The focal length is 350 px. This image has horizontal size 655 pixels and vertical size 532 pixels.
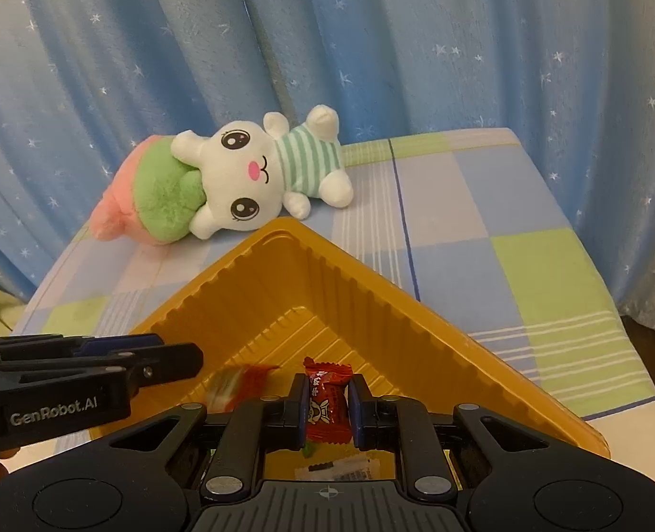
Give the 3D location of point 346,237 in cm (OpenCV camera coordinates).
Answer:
(1.8, -2.8, 34.7)

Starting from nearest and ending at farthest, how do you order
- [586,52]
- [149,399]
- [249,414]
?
1. [249,414]
2. [149,399]
3. [586,52]

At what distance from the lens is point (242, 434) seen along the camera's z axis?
2.86 inches

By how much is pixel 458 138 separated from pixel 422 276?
255mm

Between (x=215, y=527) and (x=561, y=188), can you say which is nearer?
(x=215, y=527)

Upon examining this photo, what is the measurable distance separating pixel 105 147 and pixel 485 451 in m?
0.760

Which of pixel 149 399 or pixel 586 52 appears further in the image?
pixel 586 52

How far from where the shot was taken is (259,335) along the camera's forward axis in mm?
283

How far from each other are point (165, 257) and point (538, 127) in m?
0.639

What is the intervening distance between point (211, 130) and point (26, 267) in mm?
867

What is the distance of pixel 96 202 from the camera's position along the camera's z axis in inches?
27.04

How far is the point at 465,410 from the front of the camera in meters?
0.083

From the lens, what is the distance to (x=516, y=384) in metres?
0.138

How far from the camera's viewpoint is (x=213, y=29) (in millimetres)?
394

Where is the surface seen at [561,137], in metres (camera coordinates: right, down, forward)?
(0.430, -0.248, 0.526)

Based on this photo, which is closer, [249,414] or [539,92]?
[249,414]

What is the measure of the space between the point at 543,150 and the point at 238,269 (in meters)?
0.598

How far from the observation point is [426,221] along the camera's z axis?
0.331 metres

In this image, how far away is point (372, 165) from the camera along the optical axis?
43.5cm

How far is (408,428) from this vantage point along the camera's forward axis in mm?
77

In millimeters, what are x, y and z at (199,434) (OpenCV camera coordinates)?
(-32, 41, 78)

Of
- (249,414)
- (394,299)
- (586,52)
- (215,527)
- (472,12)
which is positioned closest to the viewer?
(215,527)

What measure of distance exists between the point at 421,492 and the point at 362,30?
58.2cm
